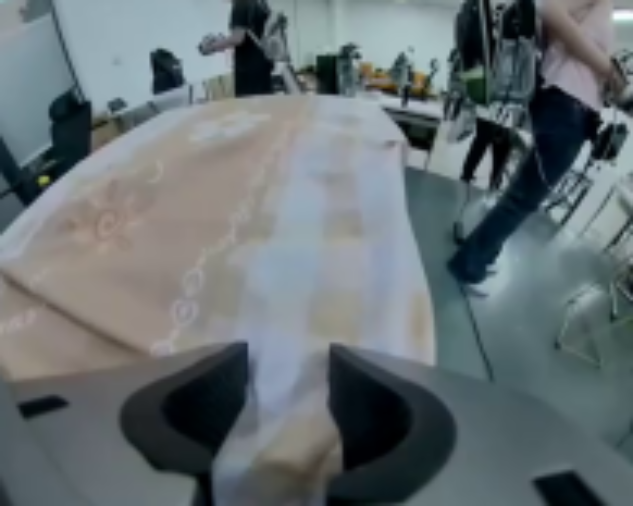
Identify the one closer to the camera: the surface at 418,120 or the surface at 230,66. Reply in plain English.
The surface at 418,120 is closer to the camera.
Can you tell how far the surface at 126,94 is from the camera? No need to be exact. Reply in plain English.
Looks like 1.3 metres.
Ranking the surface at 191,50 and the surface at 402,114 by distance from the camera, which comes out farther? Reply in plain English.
That's the surface at 191,50.
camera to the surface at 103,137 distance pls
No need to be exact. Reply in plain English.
Close to 1.1 metres.
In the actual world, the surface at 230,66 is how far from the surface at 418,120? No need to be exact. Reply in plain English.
Close to 2.6 metres.
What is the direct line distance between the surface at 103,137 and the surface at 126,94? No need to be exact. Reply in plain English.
Roughly 0.6 metres in a straight line.
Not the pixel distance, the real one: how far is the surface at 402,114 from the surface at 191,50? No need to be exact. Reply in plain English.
Straight line: 2.4 metres.
